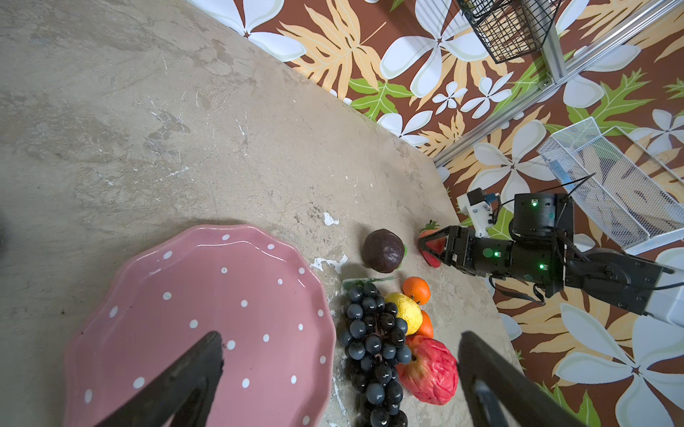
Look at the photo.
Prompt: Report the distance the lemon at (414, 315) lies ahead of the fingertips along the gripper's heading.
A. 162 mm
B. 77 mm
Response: A

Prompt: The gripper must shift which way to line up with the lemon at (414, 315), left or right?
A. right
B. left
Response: A

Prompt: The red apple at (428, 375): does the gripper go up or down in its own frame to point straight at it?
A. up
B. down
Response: B

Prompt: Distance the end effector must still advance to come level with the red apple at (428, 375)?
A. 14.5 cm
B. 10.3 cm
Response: B

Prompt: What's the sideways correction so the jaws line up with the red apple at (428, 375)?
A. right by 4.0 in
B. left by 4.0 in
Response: A

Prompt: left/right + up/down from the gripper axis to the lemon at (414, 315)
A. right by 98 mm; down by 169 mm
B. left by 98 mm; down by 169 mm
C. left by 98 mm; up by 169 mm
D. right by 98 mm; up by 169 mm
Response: A

